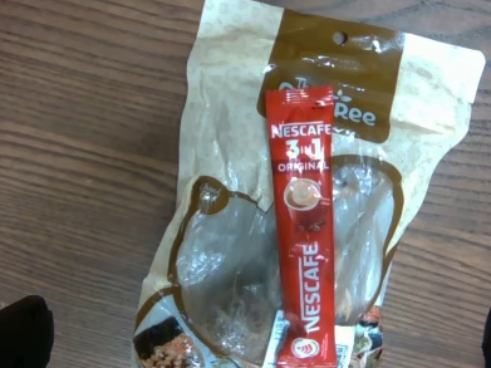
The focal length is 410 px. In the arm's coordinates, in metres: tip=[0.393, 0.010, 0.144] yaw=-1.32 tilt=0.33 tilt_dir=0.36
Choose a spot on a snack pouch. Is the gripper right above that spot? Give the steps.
Snack pouch: at (401, 78)
Where the gripper would land: (267, 209)
Offset right in the picture ~ 0.070 m
Offset up in the picture ~ 0.070 m
Picture right, in the arm's axes = (cos(yaw), sin(yaw)) = (cos(-1.32), sin(-1.32)) = (0.248, -0.969)
Picture up, in the arm's axes = (-sin(yaw), cos(yaw)) = (0.969, 0.248)
Move = offset right * picture right + offset up * picture up = 0.070 * (0.248, -0.969) + 0.070 * (0.969, 0.248) = (0.085, -0.050) m
New position = tip + move = (0.393, 0.010) + (0.085, -0.050) = (0.478, -0.040) m
Distance to move = sqrt(0.085**2 + (-0.050)**2) = 0.099 m
Lined up (within 0.02 m)? 0.099 >= 0.02, so no
